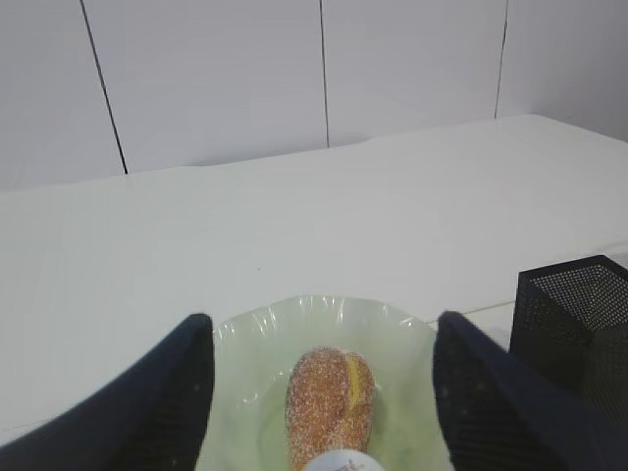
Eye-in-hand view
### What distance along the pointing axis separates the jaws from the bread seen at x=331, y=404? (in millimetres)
149

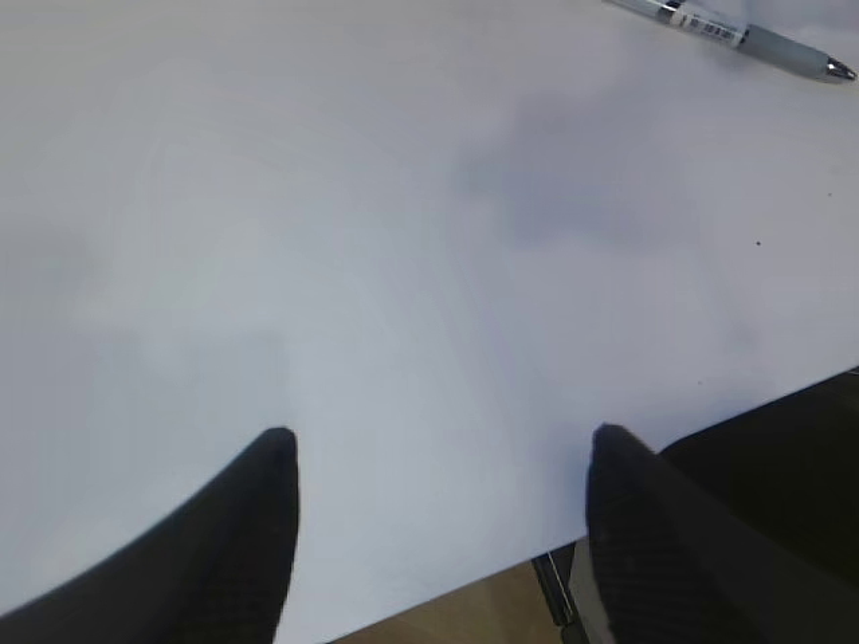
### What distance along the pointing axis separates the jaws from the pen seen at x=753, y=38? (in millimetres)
233

